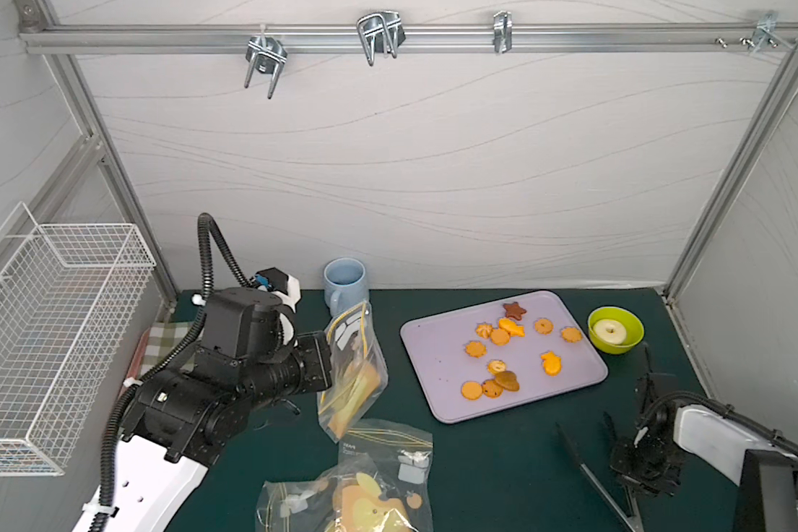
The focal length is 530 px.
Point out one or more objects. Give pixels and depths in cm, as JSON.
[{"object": "clear zip bag with duck", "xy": [352, 507], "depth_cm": 86.1}]
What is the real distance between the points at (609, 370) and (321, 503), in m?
0.635
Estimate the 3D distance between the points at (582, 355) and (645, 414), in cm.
39.7
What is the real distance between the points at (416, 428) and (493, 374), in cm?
20.9
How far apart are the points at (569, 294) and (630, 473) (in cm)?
50.6
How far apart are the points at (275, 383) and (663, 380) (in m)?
0.581
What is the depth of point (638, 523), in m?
0.879
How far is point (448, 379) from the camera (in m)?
1.076
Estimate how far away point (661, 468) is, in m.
0.803
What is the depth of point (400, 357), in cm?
113.6
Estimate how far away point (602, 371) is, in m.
1.091
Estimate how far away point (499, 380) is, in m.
1.066
